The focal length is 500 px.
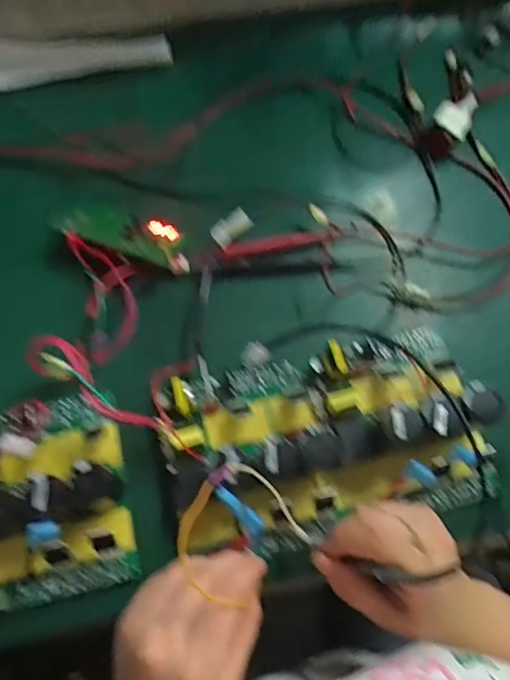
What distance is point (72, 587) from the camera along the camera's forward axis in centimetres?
35.4

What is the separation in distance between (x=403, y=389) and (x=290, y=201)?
20.8cm

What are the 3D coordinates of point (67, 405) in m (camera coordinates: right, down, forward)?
(-0.149, 0.052, 0.400)

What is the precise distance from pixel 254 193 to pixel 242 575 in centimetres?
34.2

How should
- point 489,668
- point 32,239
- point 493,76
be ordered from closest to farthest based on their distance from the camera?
1. point 489,668
2. point 32,239
3. point 493,76

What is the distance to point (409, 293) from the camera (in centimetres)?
43.0

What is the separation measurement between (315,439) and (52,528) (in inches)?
7.19

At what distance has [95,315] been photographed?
0.412 meters

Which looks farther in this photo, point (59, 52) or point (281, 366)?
point (59, 52)

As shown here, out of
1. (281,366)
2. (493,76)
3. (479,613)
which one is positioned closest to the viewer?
(479,613)

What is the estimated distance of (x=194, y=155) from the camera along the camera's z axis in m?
0.503

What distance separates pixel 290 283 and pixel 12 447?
0.261 meters

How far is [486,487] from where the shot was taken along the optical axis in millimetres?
391

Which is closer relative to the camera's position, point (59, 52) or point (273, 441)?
point (273, 441)

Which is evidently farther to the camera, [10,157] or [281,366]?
[10,157]

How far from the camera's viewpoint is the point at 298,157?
48.9cm

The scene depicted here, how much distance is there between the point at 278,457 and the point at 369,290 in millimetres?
178

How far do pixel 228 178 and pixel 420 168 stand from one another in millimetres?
185

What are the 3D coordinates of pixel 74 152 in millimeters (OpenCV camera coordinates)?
(-178, -184, 496)

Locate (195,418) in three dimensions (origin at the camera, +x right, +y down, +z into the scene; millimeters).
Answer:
(-47, 61, 392)

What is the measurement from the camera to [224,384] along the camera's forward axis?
0.403 meters

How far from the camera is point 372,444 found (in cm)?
38.4

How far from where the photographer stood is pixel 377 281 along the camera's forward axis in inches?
17.55
